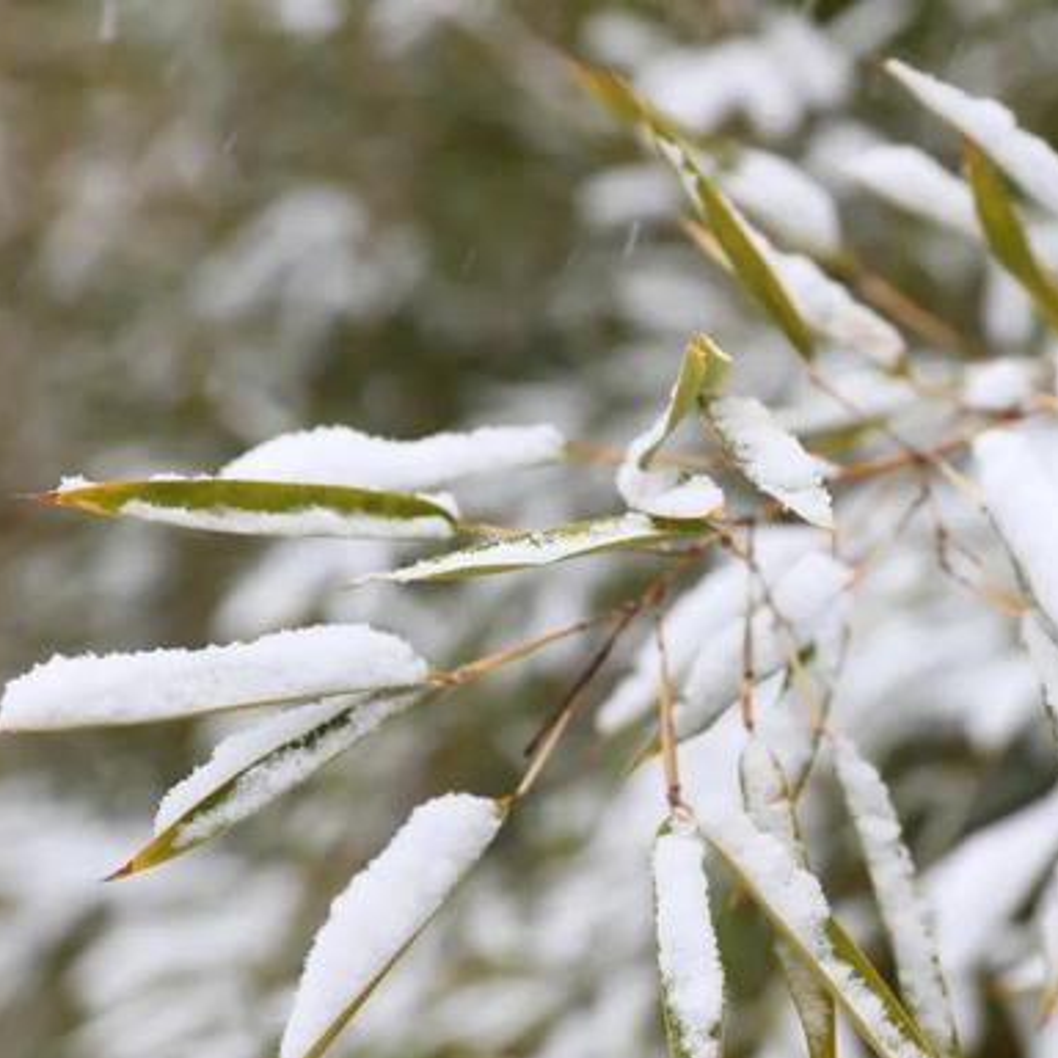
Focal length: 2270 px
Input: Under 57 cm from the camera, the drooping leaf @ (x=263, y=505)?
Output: yes
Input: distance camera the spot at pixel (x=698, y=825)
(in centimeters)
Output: 41.2 cm
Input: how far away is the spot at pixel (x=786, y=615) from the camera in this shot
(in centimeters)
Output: 47.5 cm
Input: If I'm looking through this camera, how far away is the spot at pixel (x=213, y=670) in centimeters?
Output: 39.3 cm
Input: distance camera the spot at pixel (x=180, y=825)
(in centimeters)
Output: 40.3 cm
